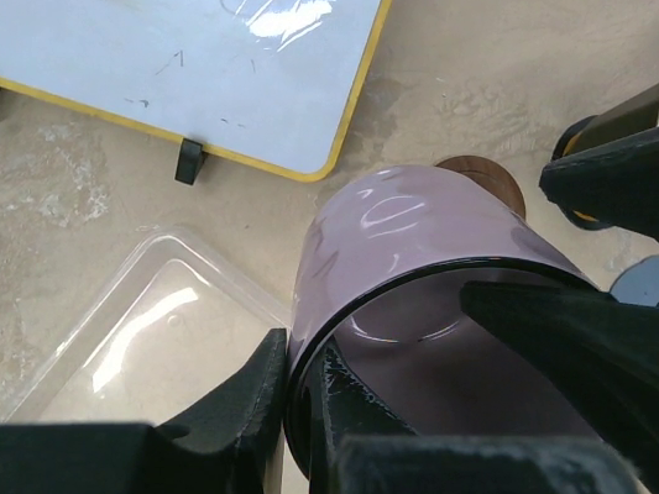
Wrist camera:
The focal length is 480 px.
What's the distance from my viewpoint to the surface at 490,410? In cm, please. around 15.4 cm
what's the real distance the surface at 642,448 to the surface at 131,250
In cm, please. around 32.2 cm
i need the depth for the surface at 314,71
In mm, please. around 299 mm
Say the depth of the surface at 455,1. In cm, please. around 37.8 cm
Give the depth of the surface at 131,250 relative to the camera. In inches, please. around 13.5 in
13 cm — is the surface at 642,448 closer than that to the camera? yes
